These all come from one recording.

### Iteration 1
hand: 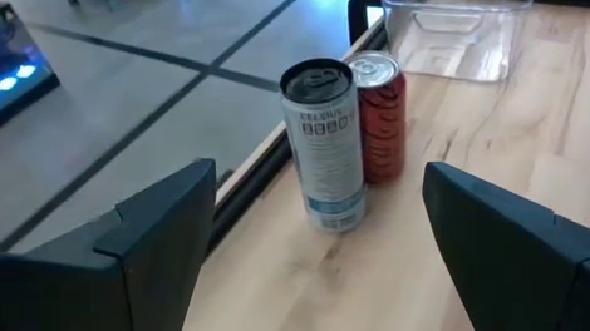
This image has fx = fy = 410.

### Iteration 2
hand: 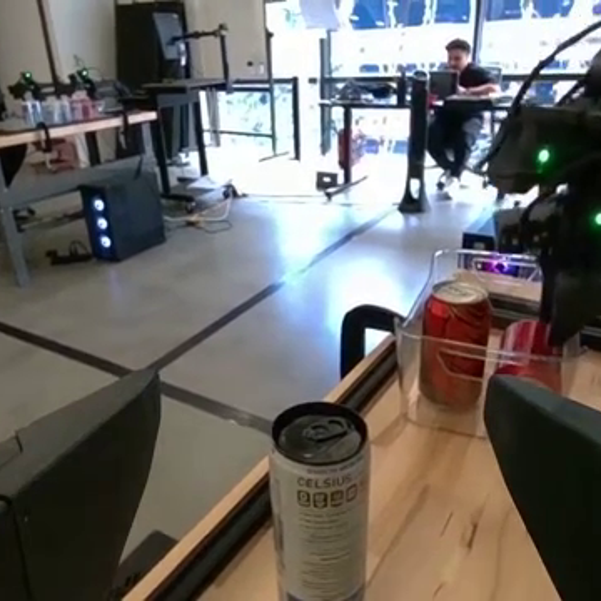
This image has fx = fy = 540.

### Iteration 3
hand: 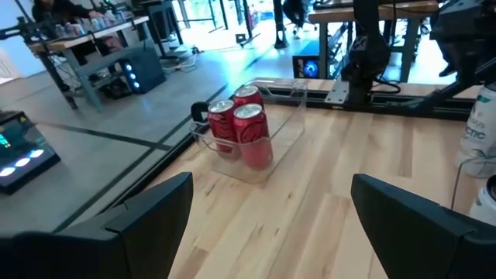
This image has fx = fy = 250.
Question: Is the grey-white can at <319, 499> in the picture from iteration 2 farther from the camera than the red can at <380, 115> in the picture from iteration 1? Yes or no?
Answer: No

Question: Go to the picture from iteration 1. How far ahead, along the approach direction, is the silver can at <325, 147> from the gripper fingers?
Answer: 0.18 m

